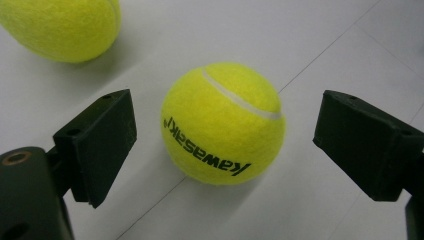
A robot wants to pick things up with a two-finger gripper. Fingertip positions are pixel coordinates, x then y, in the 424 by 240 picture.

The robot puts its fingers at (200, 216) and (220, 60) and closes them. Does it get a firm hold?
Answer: Yes

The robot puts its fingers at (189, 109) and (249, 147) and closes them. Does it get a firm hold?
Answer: No

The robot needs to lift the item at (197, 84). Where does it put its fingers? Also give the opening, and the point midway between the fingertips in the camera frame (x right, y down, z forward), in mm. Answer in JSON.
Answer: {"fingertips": [[153, 89], [287, 169]], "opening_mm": 85, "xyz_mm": [4, 4, 119]}

